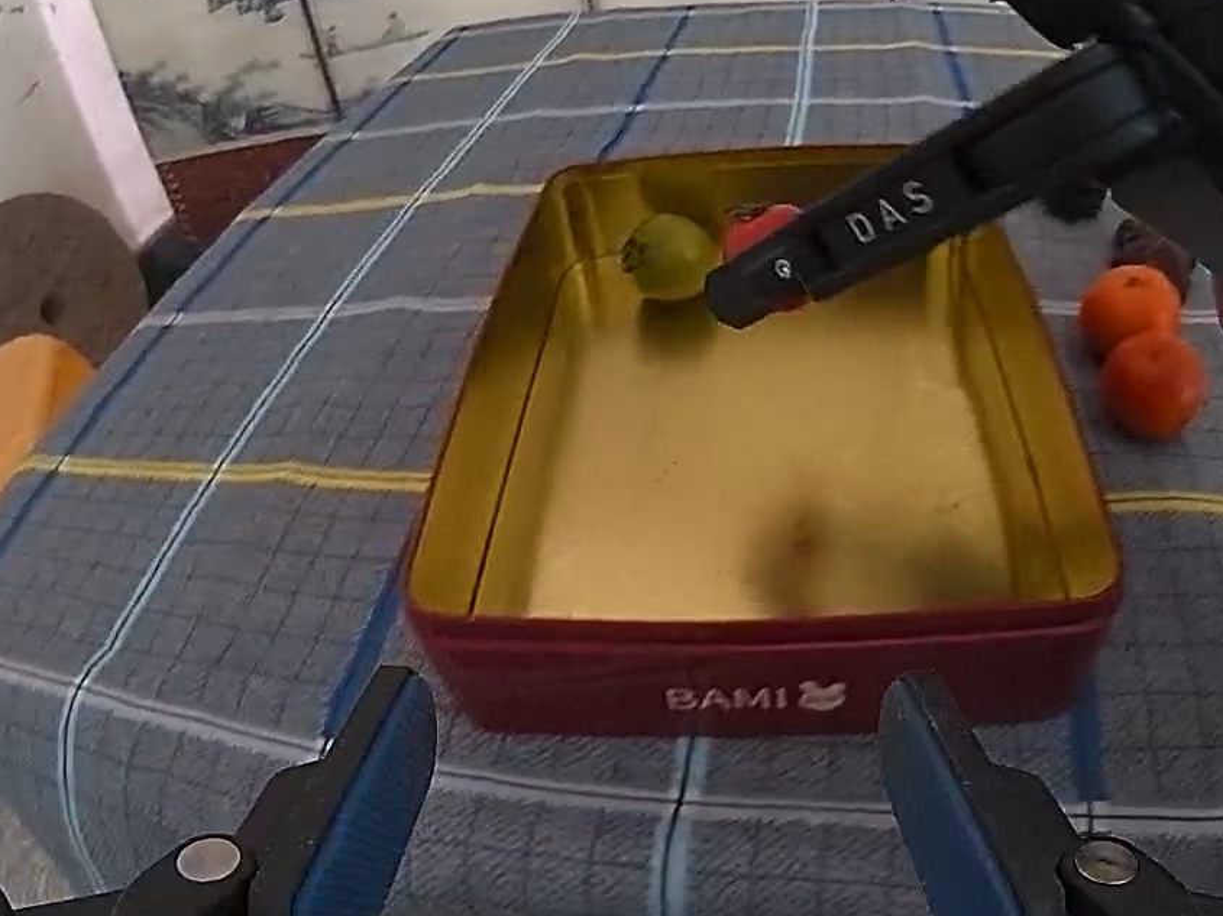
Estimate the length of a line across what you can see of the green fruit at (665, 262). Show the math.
True size ≈ 3.5 cm
Edge pixels: (645, 296), (691, 220)
Size in pixels = √((691 - 645)² + (296 - 220)²) = 89 px
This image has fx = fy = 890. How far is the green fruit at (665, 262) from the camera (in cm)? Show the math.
Distance from the camera = focal length × true size / size in pixels = 890 × 3.5 / 89 = 35.0 cm
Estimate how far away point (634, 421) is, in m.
0.317
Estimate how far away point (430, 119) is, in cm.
57.3
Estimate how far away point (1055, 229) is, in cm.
37.6
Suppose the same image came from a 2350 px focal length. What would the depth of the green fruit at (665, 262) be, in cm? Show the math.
Distance from the camera = focal length × true size / size in pixels = 2350 × 3.5 / 89 = 92.4 cm
